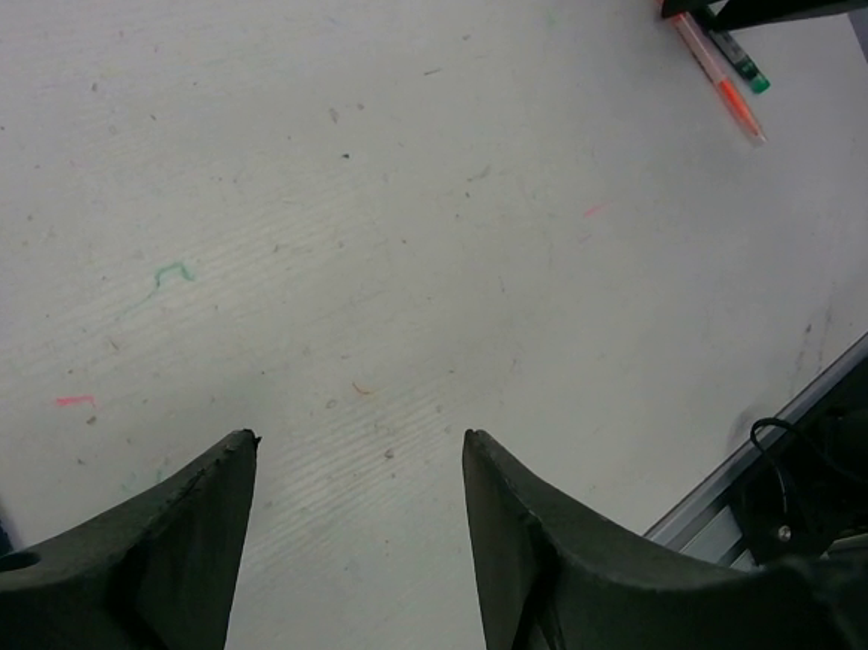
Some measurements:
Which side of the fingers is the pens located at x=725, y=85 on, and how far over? It's 22.9 centimetres to the right.
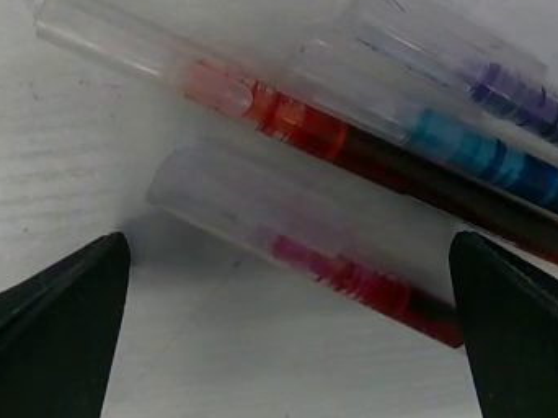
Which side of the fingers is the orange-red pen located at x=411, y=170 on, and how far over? It's 2.7 centimetres to the right.
